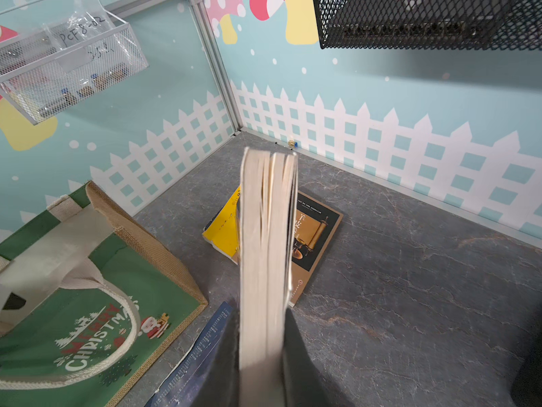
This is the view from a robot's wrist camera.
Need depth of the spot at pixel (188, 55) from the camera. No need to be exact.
About 69 cm.
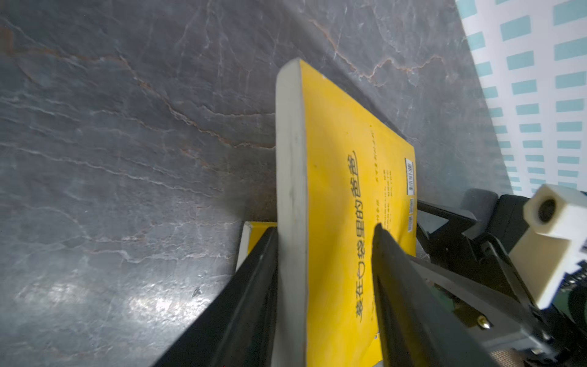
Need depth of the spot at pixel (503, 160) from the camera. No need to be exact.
About 52 cm.
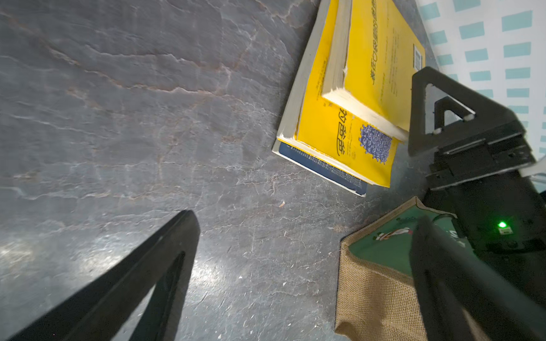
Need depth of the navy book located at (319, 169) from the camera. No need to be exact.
About 27 cm.
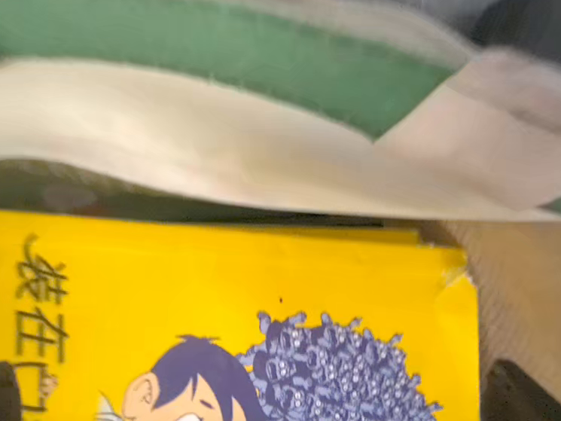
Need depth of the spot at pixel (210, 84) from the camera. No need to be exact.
About 11 cm.
